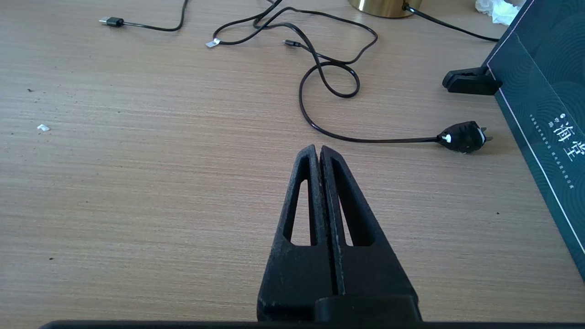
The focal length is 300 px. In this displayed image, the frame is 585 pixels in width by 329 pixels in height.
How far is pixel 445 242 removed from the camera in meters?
0.245

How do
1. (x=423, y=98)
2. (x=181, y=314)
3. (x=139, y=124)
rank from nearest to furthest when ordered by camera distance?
(x=181, y=314) → (x=139, y=124) → (x=423, y=98)

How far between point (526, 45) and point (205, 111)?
0.341 metres

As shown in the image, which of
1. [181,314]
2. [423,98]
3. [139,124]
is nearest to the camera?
[181,314]

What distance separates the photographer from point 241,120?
0.309 metres

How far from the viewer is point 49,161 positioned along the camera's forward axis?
10.68 inches

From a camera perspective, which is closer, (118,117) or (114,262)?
(114,262)

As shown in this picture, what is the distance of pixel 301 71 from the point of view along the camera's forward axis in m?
0.358

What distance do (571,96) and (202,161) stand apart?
32.9 cm

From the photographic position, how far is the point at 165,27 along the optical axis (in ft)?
1.308

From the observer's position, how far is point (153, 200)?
254 mm

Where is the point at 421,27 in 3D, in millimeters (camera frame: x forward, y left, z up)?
(427, -185, 201)

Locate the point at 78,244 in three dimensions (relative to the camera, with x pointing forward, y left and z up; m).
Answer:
(0.230, 0.169, -0.062)

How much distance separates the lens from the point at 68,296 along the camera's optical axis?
0.209m

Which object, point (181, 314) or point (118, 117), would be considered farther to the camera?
point (118, 117)

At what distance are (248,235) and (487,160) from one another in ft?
0.813

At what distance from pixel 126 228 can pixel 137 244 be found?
0.018 meters

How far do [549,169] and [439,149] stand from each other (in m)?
0.094

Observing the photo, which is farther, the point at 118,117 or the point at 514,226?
the point at 118,117

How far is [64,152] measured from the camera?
10.94 inches

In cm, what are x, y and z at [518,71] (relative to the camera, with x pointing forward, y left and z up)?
(31.2, -24.0, 10.1)

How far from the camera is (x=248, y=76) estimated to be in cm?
34.8

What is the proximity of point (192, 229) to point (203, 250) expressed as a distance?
0.021 m
